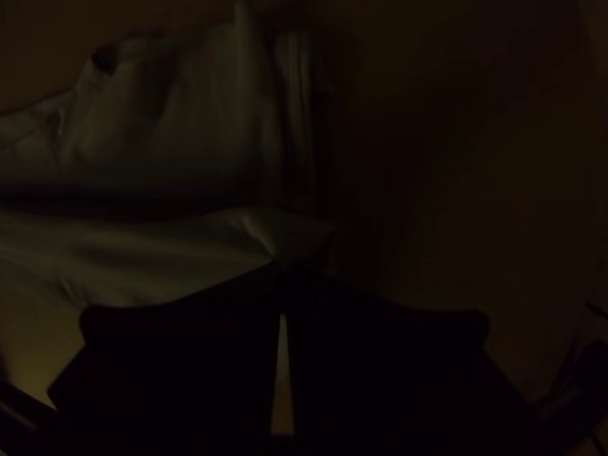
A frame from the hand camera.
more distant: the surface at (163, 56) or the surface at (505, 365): surface at (505, 365)
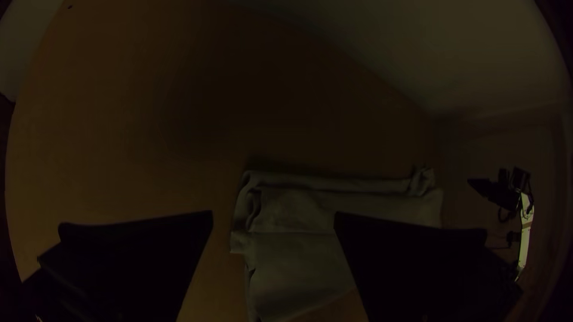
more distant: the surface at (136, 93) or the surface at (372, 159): surface at (372, 159)
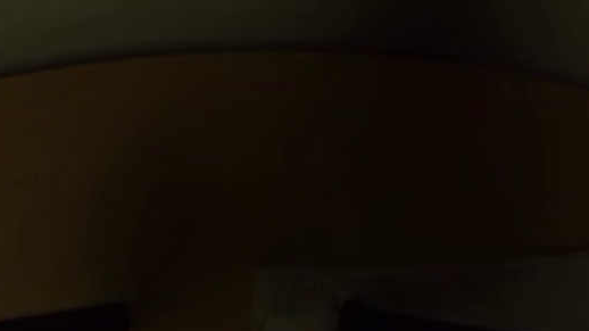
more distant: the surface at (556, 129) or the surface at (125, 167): surface at (556, 129)
